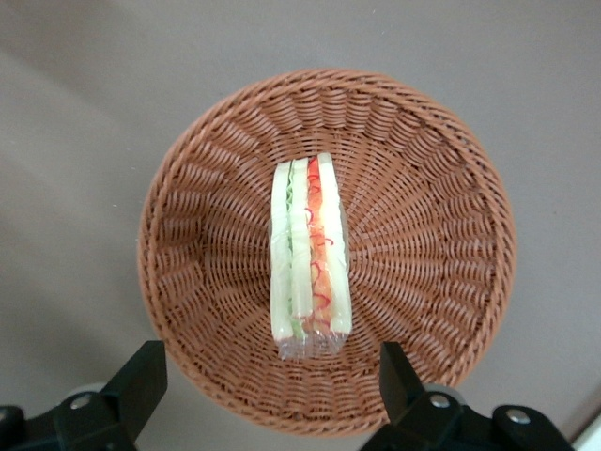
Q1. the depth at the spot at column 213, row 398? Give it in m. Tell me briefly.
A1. Roughly 0.301 metres.

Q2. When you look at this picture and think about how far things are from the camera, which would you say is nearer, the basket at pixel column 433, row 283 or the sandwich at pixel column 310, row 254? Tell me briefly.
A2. It looks like the sandwich is nearer.

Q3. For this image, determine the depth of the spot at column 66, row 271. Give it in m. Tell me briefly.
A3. Looks like 0.340 metres.

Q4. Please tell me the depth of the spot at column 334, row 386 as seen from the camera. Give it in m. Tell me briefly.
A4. 0.325 metres from the camera.

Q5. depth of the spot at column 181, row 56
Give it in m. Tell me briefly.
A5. 0.314 metres from the camera.

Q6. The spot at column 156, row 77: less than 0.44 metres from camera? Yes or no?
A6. yes

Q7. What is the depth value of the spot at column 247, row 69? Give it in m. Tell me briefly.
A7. It's roughly 0.316 metres from the lens.

